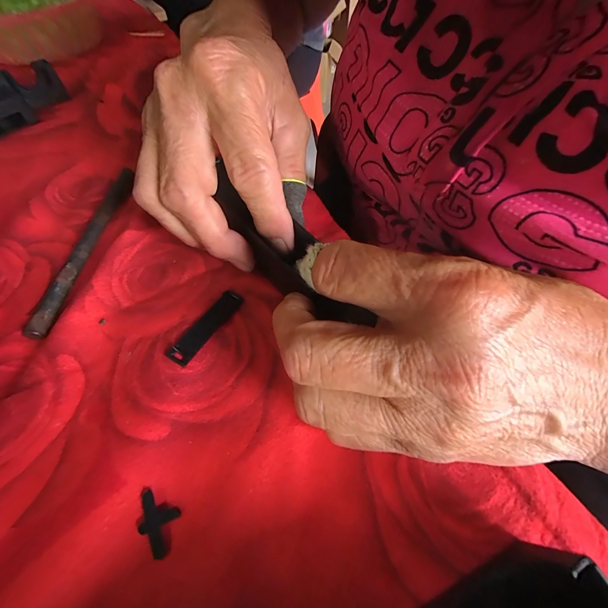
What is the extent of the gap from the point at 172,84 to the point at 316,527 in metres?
0.186

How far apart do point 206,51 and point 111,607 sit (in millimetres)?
201

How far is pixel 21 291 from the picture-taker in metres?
0.167

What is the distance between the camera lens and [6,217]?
0.197 metres

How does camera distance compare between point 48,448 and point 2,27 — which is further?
point 2,27

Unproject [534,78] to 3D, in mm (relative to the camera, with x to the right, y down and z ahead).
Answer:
(87, -84, 108)

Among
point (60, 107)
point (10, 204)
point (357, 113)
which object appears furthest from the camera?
point (60, 107)

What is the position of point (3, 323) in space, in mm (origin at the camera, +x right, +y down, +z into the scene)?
(-161, 10, 154)

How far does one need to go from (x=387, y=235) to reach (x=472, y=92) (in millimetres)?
91

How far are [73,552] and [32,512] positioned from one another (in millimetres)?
26

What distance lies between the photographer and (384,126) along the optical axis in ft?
0.498

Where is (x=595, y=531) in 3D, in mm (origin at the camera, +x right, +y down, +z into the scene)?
(101, 79, 100)

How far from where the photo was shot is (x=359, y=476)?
0.366 ft

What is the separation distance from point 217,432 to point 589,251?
154mm

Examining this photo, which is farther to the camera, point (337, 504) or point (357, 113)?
point (357, 113)

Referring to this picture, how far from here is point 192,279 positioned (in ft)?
0.544

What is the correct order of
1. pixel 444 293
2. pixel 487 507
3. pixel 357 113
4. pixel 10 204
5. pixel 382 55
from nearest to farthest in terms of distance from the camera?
pixel 444 293
pixel 487 507
pixel 382 55
pixel 357 113
pixel 10 204

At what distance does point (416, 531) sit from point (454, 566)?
1.4cm

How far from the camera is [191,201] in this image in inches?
5.03

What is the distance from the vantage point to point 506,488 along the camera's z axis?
0.108 metres

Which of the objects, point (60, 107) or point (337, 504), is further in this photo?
point (60, 107)

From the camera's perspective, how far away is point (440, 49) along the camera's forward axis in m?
0.139

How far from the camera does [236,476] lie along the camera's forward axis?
0.113 meters
